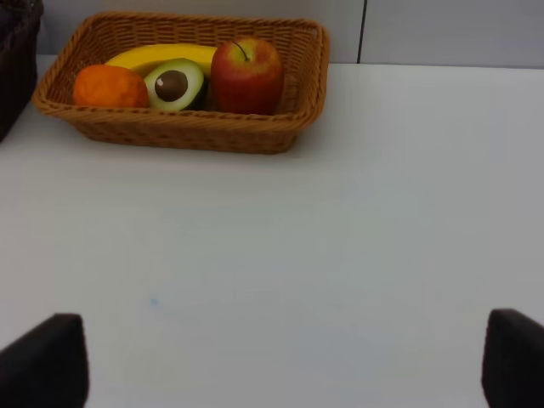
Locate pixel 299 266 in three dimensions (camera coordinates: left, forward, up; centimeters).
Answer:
(-2.3, 47.3, -5.6)

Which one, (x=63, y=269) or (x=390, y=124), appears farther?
(x=390, y=124)

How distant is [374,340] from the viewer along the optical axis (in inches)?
16.77

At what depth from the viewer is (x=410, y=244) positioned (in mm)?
494

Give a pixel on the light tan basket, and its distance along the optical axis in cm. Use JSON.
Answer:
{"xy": [183, 135], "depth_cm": 55.2}

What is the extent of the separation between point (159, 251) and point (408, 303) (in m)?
0.229

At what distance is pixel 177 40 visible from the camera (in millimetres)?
666

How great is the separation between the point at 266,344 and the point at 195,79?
313 millimetres

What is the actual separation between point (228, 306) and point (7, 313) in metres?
0.182

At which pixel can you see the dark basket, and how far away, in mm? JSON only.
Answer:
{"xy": [15, 69], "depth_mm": 564}

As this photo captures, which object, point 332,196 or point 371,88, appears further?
point 371,88

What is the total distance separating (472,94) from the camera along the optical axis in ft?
2.162

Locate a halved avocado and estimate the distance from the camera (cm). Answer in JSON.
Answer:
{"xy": [174, 83], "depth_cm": 57.3}

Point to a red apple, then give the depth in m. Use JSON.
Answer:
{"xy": [247, 76], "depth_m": 0.542}

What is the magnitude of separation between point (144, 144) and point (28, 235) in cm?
15.5

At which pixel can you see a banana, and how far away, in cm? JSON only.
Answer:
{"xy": [162, 55], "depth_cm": 61.0}

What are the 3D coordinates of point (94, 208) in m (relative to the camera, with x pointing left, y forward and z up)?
(0.177, 0.514, -0.003)

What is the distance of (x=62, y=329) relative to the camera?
0.108 m

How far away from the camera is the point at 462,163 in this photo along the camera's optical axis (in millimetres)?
572

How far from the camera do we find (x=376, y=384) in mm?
401

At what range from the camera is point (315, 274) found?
0.467 meters

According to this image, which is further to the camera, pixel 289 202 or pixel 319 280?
pixel 289 202
